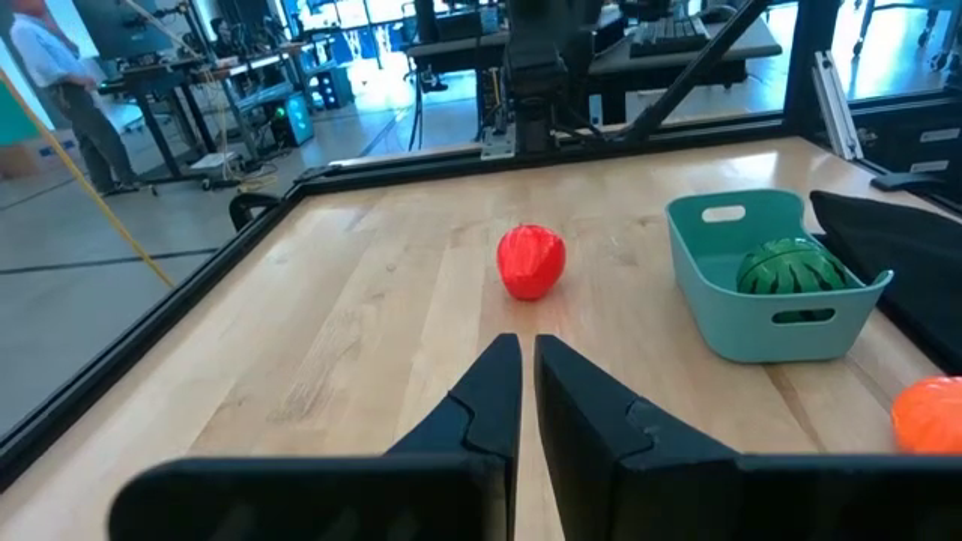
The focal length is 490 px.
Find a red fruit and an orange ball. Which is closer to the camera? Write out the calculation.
Red fruit: pixel (532, 245), depth ≈ 40.5 cm
Orange ball: pixel (926, 408), depth ≈ 23.0 cm
Compare the depths: 23.0 < 40.5
Closer to the camera: orange ball
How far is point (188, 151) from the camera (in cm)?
461.3
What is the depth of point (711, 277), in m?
0.40
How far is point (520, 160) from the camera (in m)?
0.72
